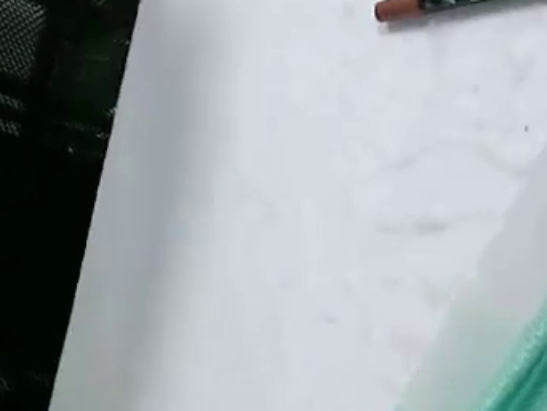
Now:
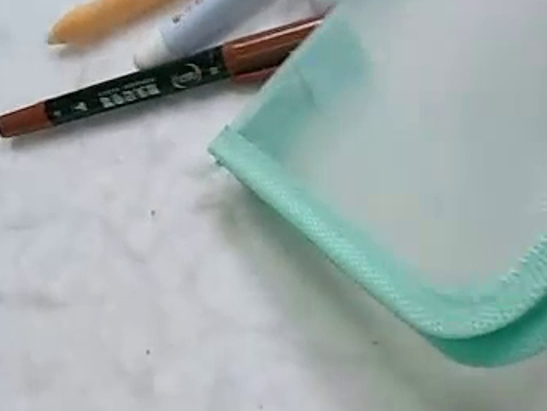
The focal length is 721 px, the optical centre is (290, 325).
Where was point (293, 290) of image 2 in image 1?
out of view
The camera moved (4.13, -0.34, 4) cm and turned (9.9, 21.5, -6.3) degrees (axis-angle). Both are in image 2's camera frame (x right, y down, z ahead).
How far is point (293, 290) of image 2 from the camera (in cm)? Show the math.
Match in image 1: out of view, so can't triangulate
Depth by eye ≈ 23.0 cm
